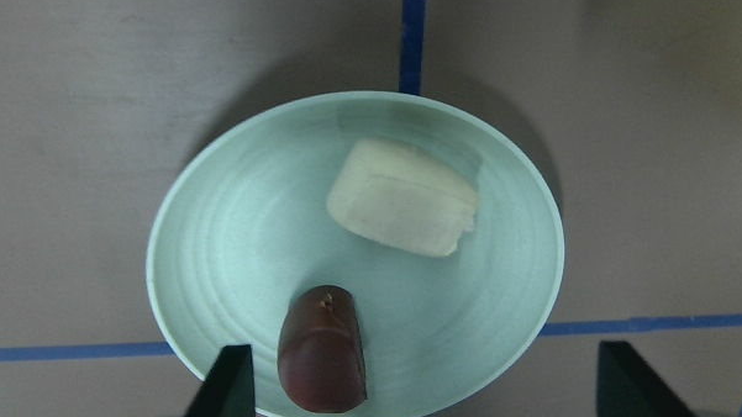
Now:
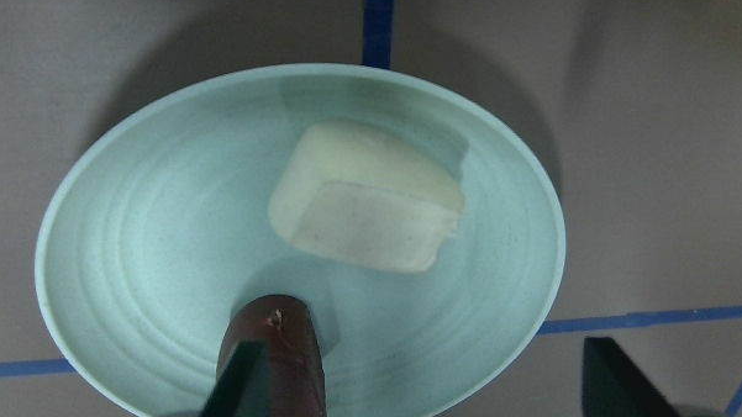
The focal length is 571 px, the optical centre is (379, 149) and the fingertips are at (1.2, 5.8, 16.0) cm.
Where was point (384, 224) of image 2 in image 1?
[416, 212]
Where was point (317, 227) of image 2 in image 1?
[364, 213]
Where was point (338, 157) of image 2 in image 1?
[381, 161]
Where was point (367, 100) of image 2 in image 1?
[402, 123]
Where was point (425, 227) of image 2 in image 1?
[447, 217]
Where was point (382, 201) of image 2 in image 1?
[413, 193]
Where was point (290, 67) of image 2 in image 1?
[346, 93]
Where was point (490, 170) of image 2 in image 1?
[500, 181]
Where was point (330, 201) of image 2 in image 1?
[374, 191]
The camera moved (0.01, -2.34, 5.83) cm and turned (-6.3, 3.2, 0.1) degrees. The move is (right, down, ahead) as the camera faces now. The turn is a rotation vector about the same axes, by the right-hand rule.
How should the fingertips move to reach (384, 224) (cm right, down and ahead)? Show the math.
Same point in image 1: (416, 212)
Lens distortion: small
With the camera's turn undone = (416, 212) rotated by (6.3, -3.2, -0.1) degrees = (384, 149)
Shift in y = 149 − 224 = -75 px
Pixels from centre = 149 − 149 = 0 px
Depth = (focal length × move down − pixels from centre × move ahead) / shift = (571 × (-2.34) − 0 × 5.83) / (-75) = (-1336.14 − 0) / (-75) = -1336.14 / (-75) = 17.8 cm
Right of the camera = (x − centre x) × depth / focal length = (384 − 379) × 17.8 / 571 = 0.2 cm
Down from the camera = (y − centre y) × depth / focal length = (224 − 149) × 17.8 / 571 = 2.3 cm
Offset = (right, down, depth) − fingertips = (0.2, 2.3, 17.8) − (1.2, 5.8, 16.0) = (-1.0, -3.5, 1.8) cm
If I closed now, would that point be between the fingertips? no
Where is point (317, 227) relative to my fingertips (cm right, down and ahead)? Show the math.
Same point in image 1: (364, 213)
Lens distortion: small
With the camera's turn undone = (364, 213) rotated by (6.3, -3.2, -0.1) degrees = (332, 150)
Shift in y = 150 − 227 = -77 px
Pixels from centre = 150 − 149 = 1 px
Depth = (focal length × move down − pixels from centre × move ahead) / shift = (571 × (-2.34) − 1 × 5.83) / (-77) = (-1336.14 − 5.83) / (-77) = -1341.97 / (-77) = 17.4 cm
Right of the camera = (x − centre x) × depth / focal length = (317 − 379) × 17.4 / 571 = -1.9 cm
Down from the camera = (y − centre y) × depth / focal length = (227 − 149) × 17.4 / 571 = 2.4 cm
Offset = (right, down, depth) − fingertips = (-1.9, 2.4, 17.4) − (1.2, 5.8, 16.0) = (-3.1, -3.4, 1.4) cm
If I closed now, would that point be between the fingertips? no
